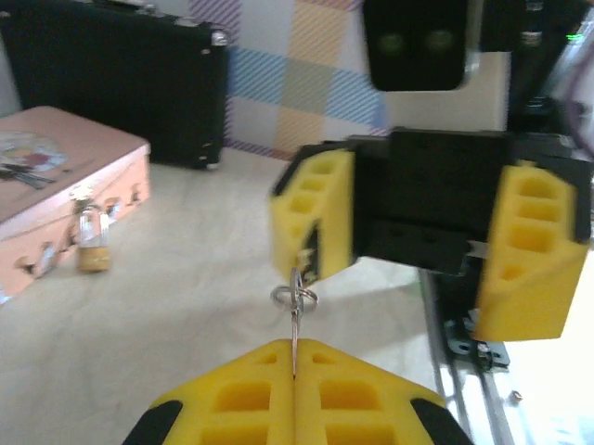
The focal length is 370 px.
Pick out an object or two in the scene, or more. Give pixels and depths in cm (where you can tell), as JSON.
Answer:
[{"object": "key", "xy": [295, 324]}, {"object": "padlock", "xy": [93, 243], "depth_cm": 43.2}]

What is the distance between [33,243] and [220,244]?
0.653ft

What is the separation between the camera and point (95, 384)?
0.31 metres

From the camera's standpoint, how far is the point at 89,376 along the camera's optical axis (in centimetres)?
31.1

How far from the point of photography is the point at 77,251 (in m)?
0.42

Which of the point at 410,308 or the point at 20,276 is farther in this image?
the point at 410,308

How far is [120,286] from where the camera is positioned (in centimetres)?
39.1

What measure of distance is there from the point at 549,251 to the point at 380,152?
9.0cm

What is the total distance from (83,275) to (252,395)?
39.1cm

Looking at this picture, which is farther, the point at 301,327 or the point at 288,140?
the point at 288,140

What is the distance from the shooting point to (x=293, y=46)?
0.62 meters

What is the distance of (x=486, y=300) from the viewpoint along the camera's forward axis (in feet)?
0.32

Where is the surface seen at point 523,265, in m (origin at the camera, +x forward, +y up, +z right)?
(0.100, -0.012, 0.064)

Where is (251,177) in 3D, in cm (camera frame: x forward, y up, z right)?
(61.2, 7.7, -6.7)

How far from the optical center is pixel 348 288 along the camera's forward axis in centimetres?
44.5

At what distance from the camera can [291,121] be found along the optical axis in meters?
0.70

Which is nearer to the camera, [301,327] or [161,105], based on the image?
[301,327]

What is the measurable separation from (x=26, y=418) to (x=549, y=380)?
495 mm
